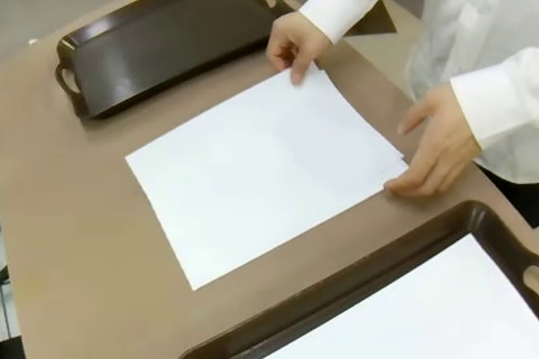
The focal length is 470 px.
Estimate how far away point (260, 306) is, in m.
0.500
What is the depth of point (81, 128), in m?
0.702
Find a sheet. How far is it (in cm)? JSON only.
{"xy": [273, 162], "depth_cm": 59.0}
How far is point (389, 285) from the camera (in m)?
0.473
